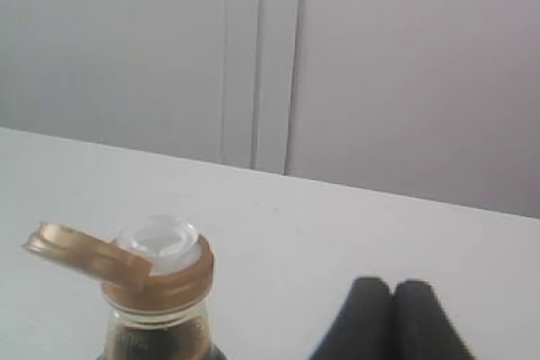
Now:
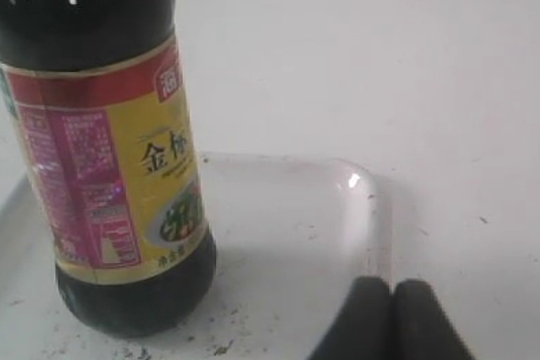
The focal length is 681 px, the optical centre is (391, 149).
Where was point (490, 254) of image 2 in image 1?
out of view
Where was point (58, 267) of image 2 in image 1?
out of view
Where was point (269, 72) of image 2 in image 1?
[294, 342]
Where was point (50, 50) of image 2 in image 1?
out of view
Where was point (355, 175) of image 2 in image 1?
out of view
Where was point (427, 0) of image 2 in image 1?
[442, 265]
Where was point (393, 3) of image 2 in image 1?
[412, 265]
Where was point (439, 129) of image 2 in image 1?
out of view
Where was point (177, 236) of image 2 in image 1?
out of view
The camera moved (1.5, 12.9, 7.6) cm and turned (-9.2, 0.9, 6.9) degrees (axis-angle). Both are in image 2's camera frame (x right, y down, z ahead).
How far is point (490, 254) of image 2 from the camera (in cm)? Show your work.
Same point in image 1: out of view, so can't triangulate
Estimated depth: about 35.0 cm
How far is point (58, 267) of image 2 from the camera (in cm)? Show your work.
Same point in image 1: out of view, so can't triangulate
Estimated depth: about 28.2 cm
